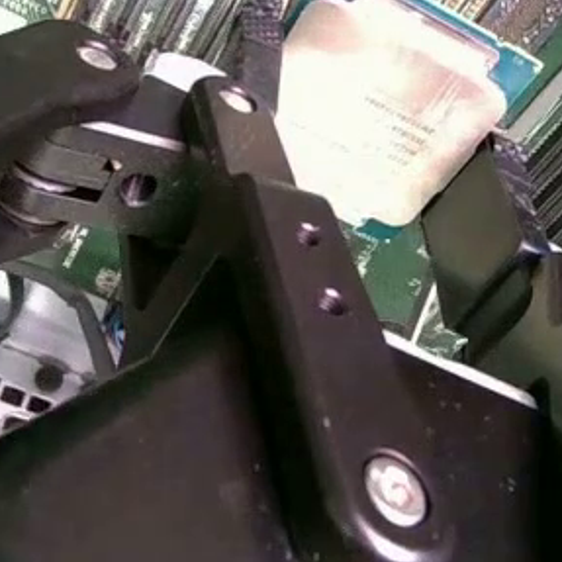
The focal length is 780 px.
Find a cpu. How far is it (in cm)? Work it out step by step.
Location: (390, 110)
Edges: (282, 49), (469, 155)
Span in pixels = sqrt((469 - 282)^2 + (155 - 49)^2) = 215 px
True span ≈ 4.1 cm
Depth = focal length * true span / span in pixels = 780 * 4.1 / 215 = 14.9 cm
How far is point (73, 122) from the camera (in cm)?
9.6
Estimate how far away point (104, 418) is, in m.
0.063
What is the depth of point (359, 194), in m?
0.152
